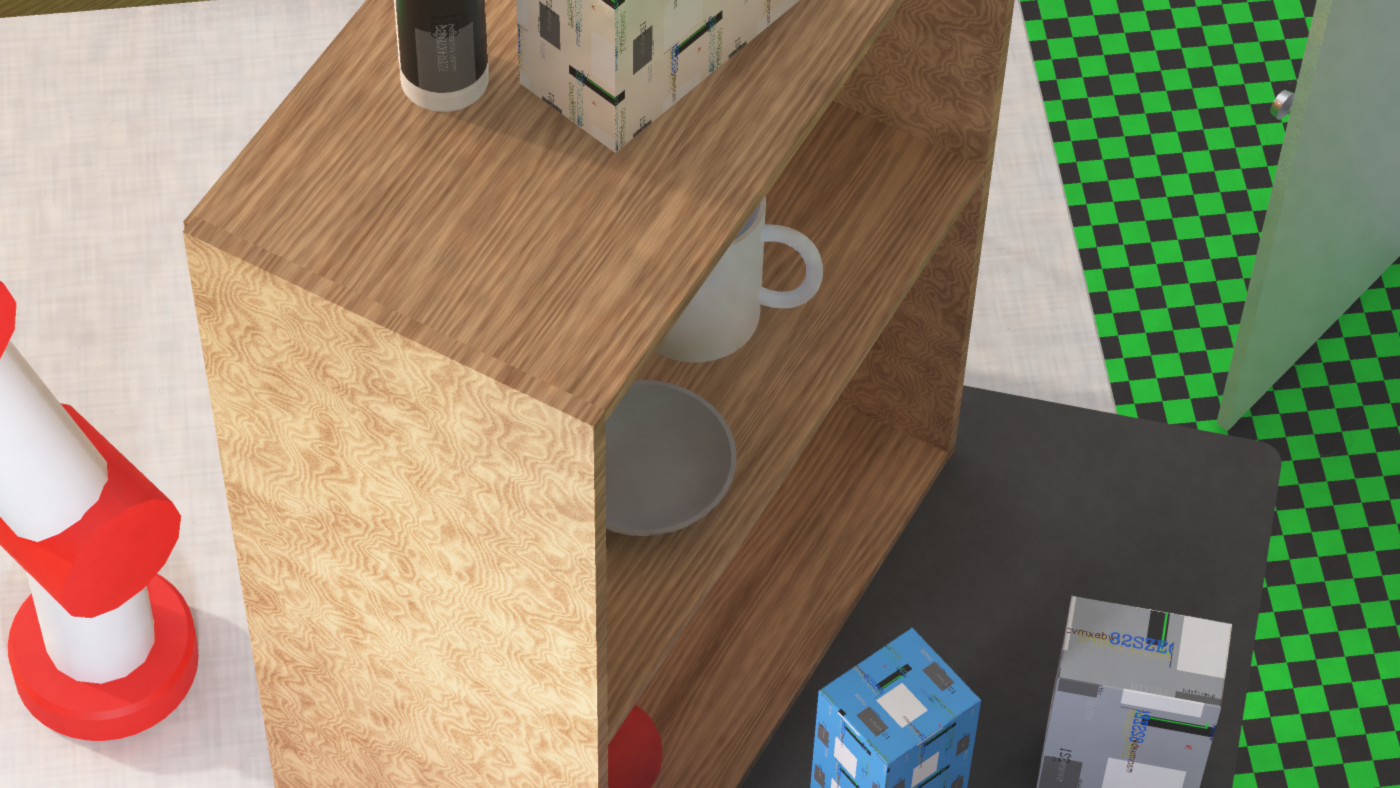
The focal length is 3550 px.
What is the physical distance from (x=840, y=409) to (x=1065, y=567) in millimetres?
195

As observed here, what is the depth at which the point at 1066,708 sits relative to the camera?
220.9cm

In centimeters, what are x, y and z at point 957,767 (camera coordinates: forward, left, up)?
(218.0, -15.8, -22.9)

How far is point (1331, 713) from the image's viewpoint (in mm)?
3348

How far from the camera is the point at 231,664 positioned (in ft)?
7.77

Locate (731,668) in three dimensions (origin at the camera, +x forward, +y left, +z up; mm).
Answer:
(2359, -21, -183)

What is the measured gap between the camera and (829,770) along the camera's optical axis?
218.4 centimetres

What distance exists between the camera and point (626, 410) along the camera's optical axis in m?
2.08

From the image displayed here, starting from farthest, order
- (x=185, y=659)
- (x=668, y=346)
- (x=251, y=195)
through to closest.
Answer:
(x=185, y=659), (x=668, y=346), (x=251, y=195)

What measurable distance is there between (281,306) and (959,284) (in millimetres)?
658

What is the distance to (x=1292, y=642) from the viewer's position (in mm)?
3393

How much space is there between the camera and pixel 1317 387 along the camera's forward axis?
3.57m

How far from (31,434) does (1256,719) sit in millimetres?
1596

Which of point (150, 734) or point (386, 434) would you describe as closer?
point (386, 434)

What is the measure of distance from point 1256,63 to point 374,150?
7.104 ft

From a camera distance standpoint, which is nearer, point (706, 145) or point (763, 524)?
point (706, 145)

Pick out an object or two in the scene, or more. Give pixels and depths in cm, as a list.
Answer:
- bowl [664,459]: 207.0 cm

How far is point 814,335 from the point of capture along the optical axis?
6.984ft
